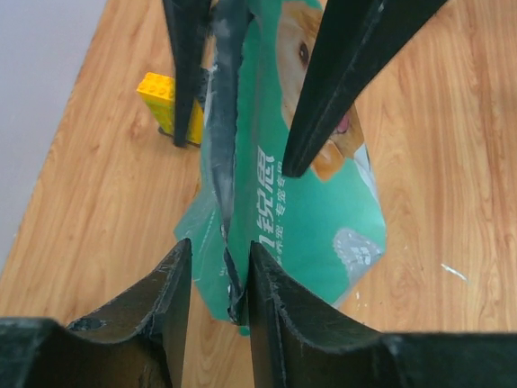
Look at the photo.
**I need the approach-axis distance from the fingertips to the green bag at (x=312, y=214). [inches] Tell me briefly.**
Roughly 2.0 inches.

**I need the approach-axis distance from the fingertips to the yellow block at (x=155, y=88). [inches] Tell me briefly.**
Roughly 13.5 inches.

**Looking at the image, does the yellow block at (x=155, y=88) sit to the right of the end effector?**
no

**Which way must you shift to be aligned with the green bag at (x=312, y=214): left or right? Tell me briefly.**
It's right for the green bag at (x=312, y=214).

